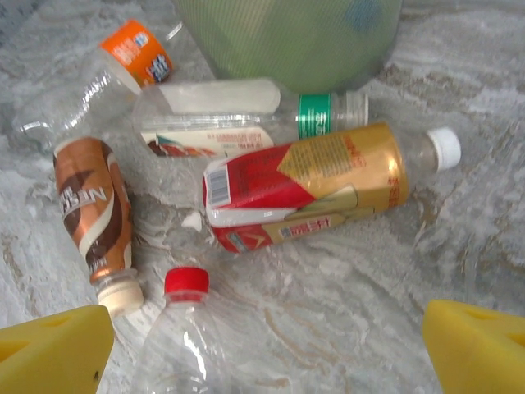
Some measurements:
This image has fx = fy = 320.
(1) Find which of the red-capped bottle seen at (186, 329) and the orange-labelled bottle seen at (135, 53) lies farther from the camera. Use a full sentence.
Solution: As for the red-capped bottle seen at (186, 329) and the orange-labelled bottle seen at (135, 53), the farther away is the orange-labelled bottle.
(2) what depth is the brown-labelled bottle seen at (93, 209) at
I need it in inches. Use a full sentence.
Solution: Looking through the camera, the brown-labelled bottle seen at (93, 209) is about 10.4 in away.
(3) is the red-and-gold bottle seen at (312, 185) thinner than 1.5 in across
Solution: no
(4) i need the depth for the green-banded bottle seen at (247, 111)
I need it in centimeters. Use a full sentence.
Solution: From the lens, the green-banded bottle seen at (247, 111) is about 27.3 cm away.
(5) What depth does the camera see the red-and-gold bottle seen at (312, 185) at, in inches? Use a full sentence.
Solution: Seen from the camera, the red-and-gold bottle seen at (312, 185) lies at a depth of 8.3 in.
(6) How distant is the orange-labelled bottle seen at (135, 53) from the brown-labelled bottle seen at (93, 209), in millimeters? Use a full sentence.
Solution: The 3D distance between the brown-labelled bottle seen at (93, 209) and the orange-labelled bottle seen at (135, 53) comes to 187 mm.
